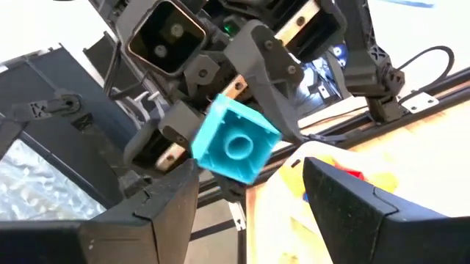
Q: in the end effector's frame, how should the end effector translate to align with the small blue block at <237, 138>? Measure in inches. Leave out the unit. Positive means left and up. [0.3, 0.4]
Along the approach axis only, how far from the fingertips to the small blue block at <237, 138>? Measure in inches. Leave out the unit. 0.6
